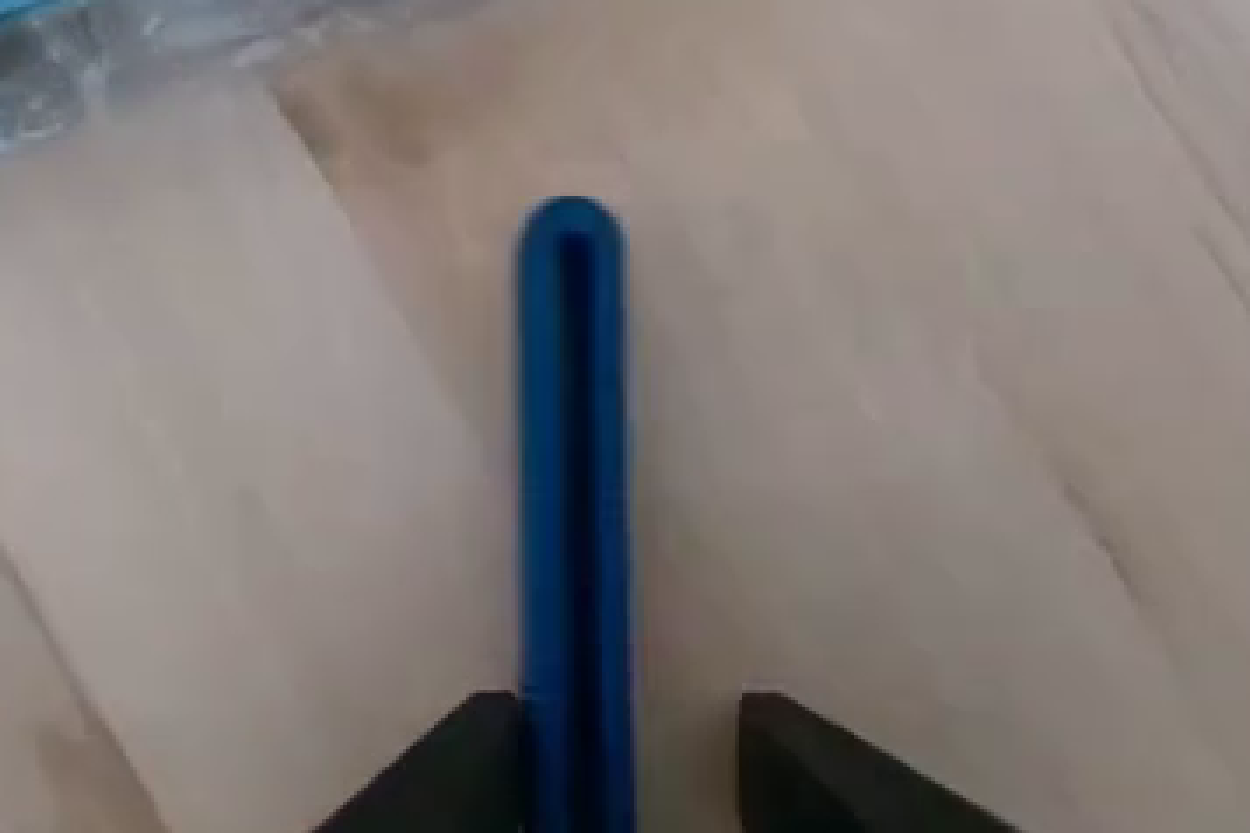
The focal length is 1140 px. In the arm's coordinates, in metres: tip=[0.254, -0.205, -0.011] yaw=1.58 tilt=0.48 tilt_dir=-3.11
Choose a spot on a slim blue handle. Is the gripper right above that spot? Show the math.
Slim blue handle: pixel (572, 617)
Where the gripper would land: (632, 754)
Offset right in the image ≈ -0.006 m
Offset up in the image ≈ 0.013 m
Image right, in the arm's axes = (cos(yaw), sin(yaw)) = (cos(1.58), sin(1.58)) = (-0.009, 1.000)
Image up, in the arm's axes = (-sin(yaw), cos(yaw)) = (-1.000, -0.009)
Move = offset right × image right + offset up × image up = -0.006 × (-0.009, 1.000) + 0.013 × (-1.000, -0.009) = (-0.013, -0.006) m
New position = tip + move = (0.254, -0.205) + (-0.013, -0.006) = (0.241, -0.211) m
Length of the move = √((-0.013)² + (-0.006)²) = 0.014 m
Lined up (within 0.02 m)? 0.014 < 0.02, so yes
